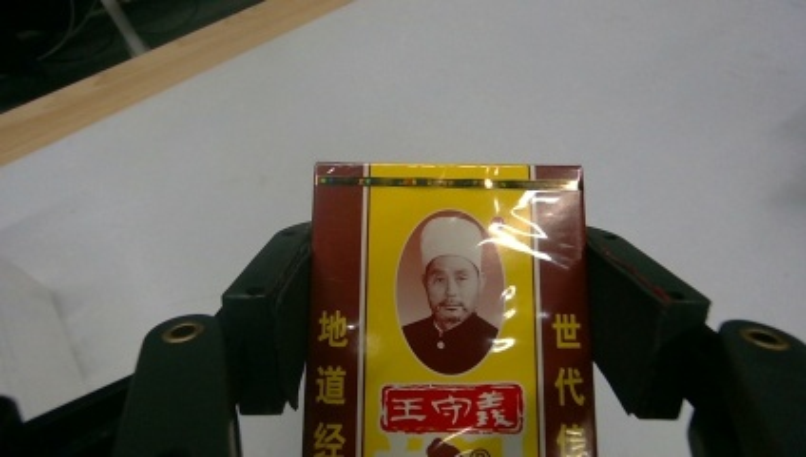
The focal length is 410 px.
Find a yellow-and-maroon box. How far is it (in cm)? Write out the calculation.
Location: (451, 368)
Opposite edges: (312, 310), (586, 310)
Size in the image = 586 - 312 = 274 px
True size ≈ 5.6 cm
Depth = focal length * true size / size in the image = 410 * 5.6 / 274 = 8.4 cm
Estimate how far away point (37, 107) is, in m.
0.316
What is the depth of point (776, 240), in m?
0.211
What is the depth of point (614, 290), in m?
0.077
